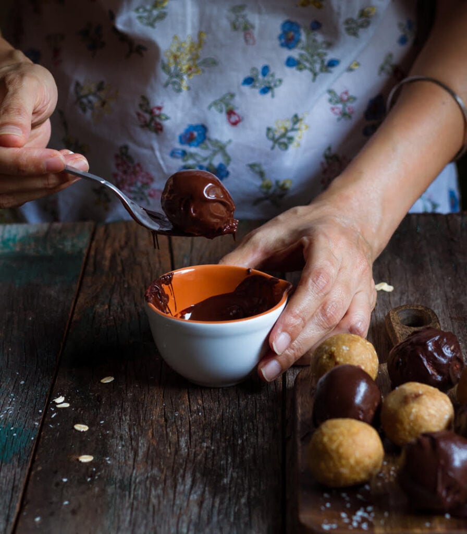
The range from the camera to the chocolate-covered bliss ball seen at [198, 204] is 0.613 metres.
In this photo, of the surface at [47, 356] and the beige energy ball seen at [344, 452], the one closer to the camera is the beige energy ball seen at [344, 452].
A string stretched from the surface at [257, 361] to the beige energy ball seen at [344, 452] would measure 0.113 metres.
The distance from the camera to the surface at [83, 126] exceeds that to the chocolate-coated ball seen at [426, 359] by 0.273 metres.
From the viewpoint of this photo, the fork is 0.630 metres away.
